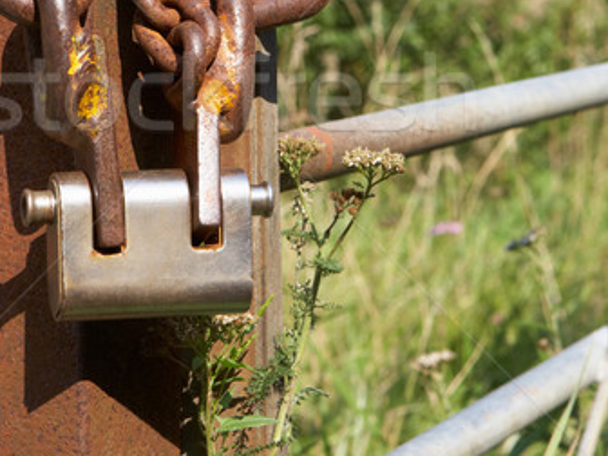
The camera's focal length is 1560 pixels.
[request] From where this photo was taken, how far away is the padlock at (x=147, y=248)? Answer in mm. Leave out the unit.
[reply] 594
